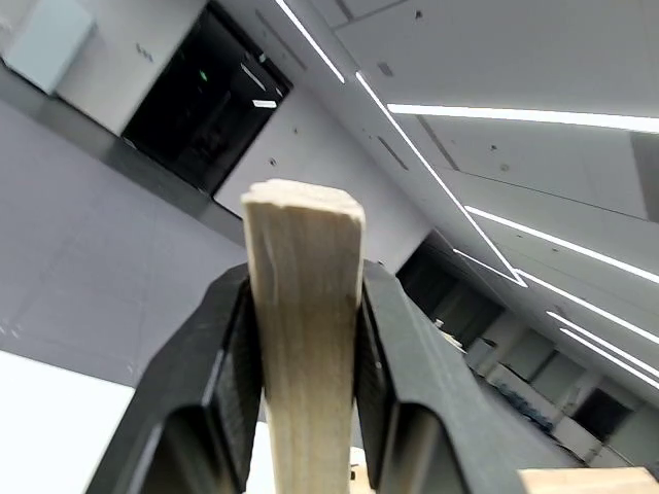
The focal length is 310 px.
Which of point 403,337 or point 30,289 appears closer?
point 403,337

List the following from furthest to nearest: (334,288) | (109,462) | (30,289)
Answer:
(30,289) → (334,288) → (109,462)

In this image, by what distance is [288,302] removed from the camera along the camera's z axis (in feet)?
0.231

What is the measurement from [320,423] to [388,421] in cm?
3.0

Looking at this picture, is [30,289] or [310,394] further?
[30,289]

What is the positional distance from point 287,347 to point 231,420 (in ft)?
0.063

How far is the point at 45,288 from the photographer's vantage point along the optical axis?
1249 mm

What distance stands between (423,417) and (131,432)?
2.01 inches

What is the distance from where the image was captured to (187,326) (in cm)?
6.4

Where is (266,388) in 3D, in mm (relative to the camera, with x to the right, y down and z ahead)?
(-16, 34, 82)

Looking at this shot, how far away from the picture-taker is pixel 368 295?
7.2 cm

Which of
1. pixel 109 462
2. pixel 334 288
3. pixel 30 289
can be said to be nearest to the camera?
pixel 109 462

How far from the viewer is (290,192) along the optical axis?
0.070m

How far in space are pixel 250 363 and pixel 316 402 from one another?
2.1cm

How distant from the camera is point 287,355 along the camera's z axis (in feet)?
0.248

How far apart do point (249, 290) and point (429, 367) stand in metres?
0.044

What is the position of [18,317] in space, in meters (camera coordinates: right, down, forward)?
(-1.068, 0.207, 1.070)

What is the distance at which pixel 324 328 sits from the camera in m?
0.073

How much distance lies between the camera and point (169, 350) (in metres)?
0.061

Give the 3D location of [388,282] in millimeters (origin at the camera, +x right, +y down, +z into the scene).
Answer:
(15, 6, 76)

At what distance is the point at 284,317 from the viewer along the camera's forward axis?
0.236ft
